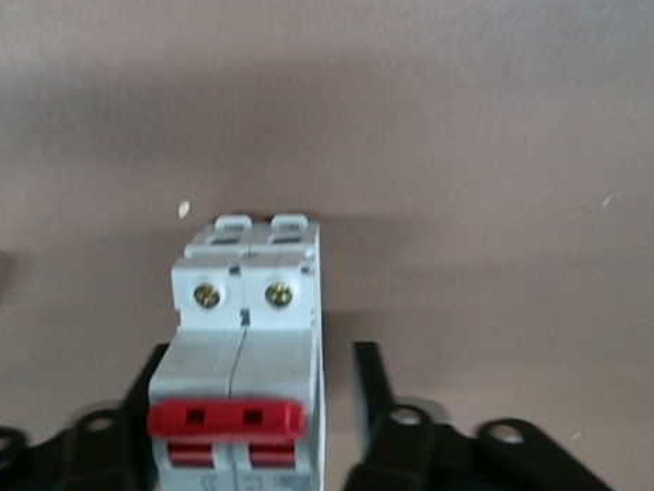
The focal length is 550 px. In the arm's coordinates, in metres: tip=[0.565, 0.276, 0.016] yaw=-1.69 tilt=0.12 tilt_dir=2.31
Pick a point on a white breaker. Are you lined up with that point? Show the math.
White breaker: at (237, 383)
Where the gripper would land: (266, 368)
Error right in the image ≈ 0.000 m
Error up in the image ≈ 0.024 m, after correcting for the viewing angle (in raw pixels, the point is below the landing spot)
Image right, in the arm's axes = (cos(yaw), sin(yaw)) = (cos(-1.69), sin(-1.69)) = (-0.119, -0.993)
Image up, in the arm's axes = (-sin(yaw), cos(yaw)) = (0.993, -0.119)
Move = error right * image right + error up * image up = 0.000 * (-0.119, -0.993) + 0.024 * (0.993, -0.119) = (0.024, -0.003) m
New position = tip + move = (0.565, 0.276) + (0.024, -0.003) = (0.589, 0.273) m
Length of the move = sqrt(0.024^2 + (-0.003)^2) = 0.024 m
Lined up (within 0.02 m)? 0.024 >= 0.02, so no
